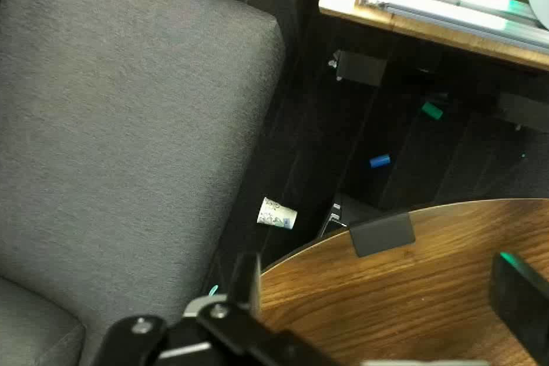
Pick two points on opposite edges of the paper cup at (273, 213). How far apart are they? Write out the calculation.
Physical size ≈ 9.8 cm
Opposite edges: (260, 209), (294, 221)
Size in pixels = √((294 - 260)² + (221 - 209)²) = 36 px
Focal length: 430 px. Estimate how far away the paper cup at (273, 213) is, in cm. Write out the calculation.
Depth = focal length × physical size / size in pixels = 430 × 9.8 / 36 = 117.1 cm
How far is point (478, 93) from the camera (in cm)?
104.1
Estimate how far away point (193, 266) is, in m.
0.812
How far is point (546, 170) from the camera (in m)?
1.057
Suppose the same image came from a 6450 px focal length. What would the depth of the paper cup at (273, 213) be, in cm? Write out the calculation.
Depth = focal length × physical size / size in pixels = 6450 × 9.8 / 36 = 1755.8 cm
